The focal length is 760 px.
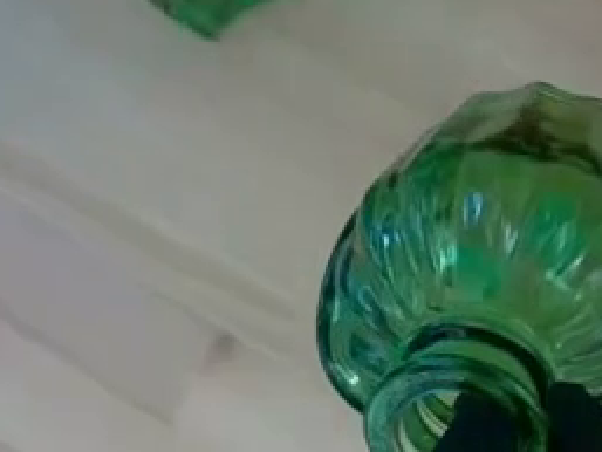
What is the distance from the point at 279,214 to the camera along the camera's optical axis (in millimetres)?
240

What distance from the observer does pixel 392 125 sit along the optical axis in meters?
0.224

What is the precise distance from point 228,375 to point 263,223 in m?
0.086

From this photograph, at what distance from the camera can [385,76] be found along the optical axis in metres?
0.224

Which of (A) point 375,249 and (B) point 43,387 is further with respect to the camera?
(B) point 43,387

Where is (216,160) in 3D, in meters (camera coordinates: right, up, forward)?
(-0.025, 0.020, 0.248)

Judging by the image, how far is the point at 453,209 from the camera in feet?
0.377

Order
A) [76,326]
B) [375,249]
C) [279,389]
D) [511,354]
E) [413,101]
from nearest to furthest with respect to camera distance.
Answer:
[511,354]
[375,249]
[413,101]
[279,389]
[76,326]

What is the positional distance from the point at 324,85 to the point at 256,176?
3.5cm

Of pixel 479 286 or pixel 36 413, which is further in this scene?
pixel 36 413

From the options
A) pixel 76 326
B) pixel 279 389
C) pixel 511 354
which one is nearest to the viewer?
pixel 511 354

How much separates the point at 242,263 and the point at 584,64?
0.119 meters

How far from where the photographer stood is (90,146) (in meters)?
0.266

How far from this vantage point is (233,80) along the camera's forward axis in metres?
0.244

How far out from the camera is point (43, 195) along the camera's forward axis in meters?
0.275

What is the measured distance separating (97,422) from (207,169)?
137 millimetres

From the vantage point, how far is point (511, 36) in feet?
0.684

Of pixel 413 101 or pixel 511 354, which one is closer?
pixel 511 354

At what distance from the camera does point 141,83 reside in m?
0.257

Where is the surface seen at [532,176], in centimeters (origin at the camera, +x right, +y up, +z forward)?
(3.6, 0.8, 11.3)

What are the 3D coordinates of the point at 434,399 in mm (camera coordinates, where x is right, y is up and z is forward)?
(18, -23, 100)

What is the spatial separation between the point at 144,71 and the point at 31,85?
0.043 metres
